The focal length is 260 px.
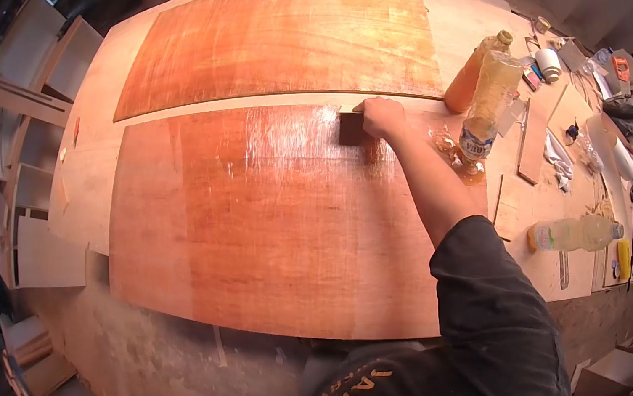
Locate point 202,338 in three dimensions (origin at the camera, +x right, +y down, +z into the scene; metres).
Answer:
(-0.755, 0.872, 1.364)

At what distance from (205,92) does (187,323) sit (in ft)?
4.521

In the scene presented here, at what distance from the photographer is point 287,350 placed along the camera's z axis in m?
1.349

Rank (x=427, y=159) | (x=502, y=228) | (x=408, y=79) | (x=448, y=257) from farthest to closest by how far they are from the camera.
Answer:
(x=408, y=79)
(x=502, y=228)
(x=427, y=159)
(x=448, y=257)

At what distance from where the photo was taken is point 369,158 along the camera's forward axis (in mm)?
632

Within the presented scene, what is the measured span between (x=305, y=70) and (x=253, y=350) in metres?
1.504

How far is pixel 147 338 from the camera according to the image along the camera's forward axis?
141.1cm

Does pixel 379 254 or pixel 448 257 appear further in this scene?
pixel 379 254

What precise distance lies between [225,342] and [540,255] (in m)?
1.670

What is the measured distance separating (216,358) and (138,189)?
1256 mm

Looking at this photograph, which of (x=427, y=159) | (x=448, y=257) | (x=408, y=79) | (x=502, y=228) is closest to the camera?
(x=448, y=257)

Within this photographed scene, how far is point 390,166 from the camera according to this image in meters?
0.630

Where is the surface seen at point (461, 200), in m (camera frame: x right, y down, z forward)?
(0.213, 0.002, 0.341)

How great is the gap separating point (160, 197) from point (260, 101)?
400 mm

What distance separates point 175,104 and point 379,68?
64.9 centimetres

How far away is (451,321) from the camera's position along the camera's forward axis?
231mm

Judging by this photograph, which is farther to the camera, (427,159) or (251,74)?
(251,74)

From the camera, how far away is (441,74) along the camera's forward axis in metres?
0.659

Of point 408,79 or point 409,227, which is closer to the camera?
point 409,227

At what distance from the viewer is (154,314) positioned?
1.431m

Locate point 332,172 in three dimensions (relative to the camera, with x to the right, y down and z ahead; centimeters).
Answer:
(4.0, -6.2, 63.7)

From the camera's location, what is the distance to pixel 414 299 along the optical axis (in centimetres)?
56.4

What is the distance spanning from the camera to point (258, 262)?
0.620 metres
